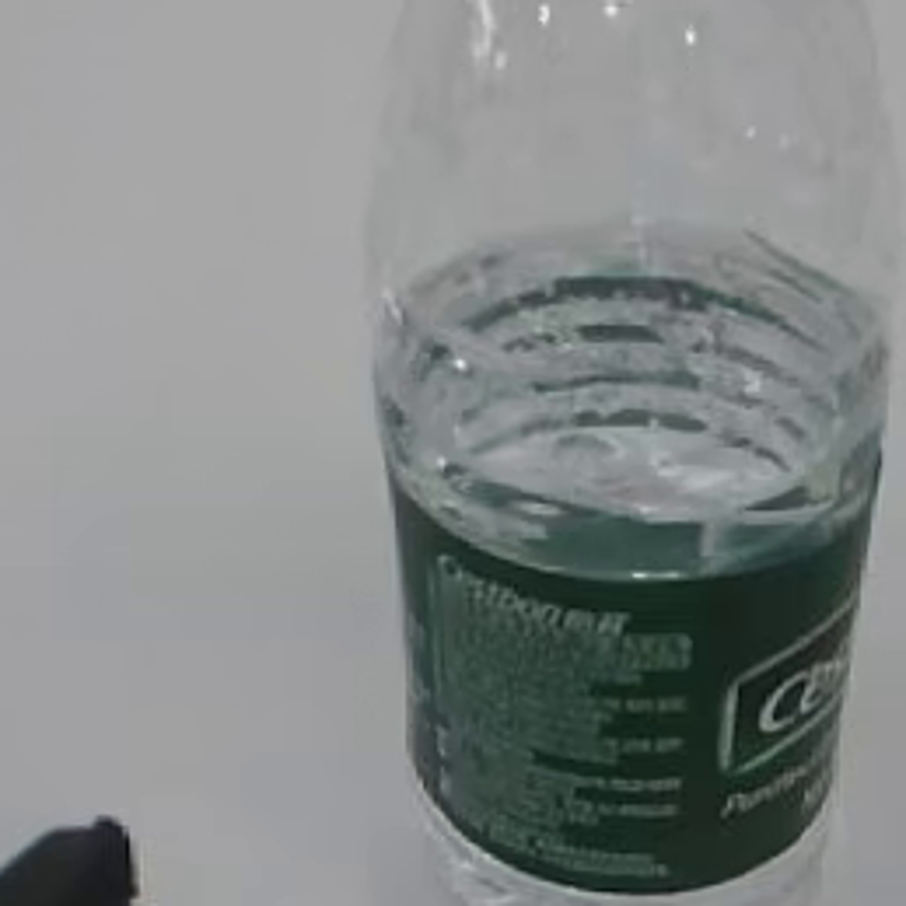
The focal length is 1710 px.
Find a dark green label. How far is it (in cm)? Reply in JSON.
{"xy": [620, 732], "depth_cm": 19.8}
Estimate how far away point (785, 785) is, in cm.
21.3
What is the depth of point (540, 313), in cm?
17.7
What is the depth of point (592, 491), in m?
0.18
